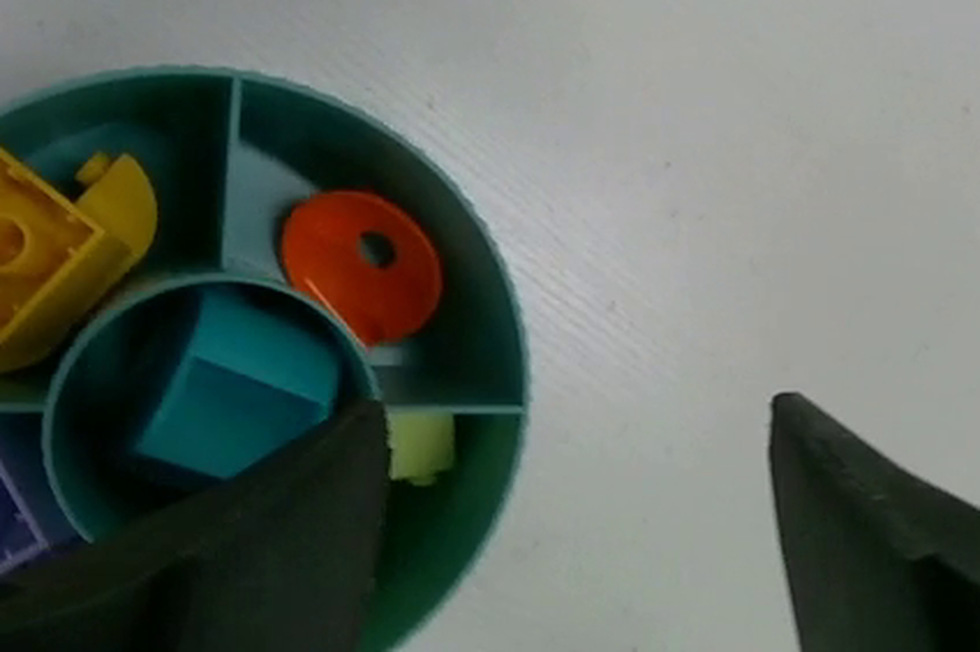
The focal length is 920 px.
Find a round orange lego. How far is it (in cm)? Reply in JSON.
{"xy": [357, 255], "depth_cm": 26.7}
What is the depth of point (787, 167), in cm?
38.2
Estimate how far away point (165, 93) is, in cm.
20.9
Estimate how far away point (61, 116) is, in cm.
20.4
